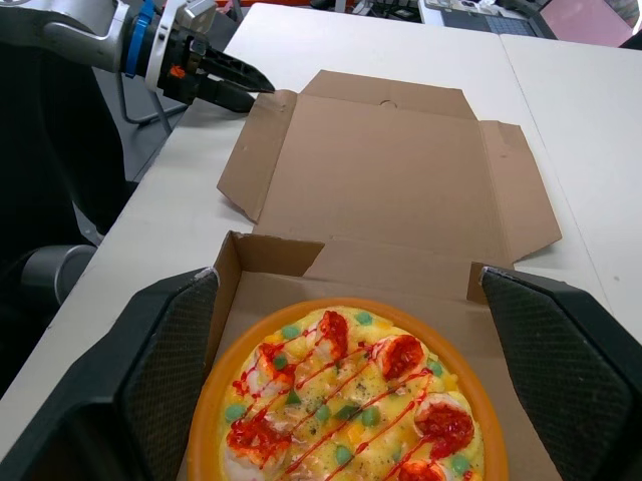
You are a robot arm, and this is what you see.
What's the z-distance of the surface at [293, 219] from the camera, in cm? 32.7 centimetres
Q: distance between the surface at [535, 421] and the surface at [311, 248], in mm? 203 millimetres
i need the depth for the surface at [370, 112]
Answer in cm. 43.2 centimetres
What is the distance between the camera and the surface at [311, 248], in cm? 27.3 centimetres
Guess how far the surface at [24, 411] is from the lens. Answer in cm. 22.9 centimetres
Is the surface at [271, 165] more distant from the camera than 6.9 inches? yes
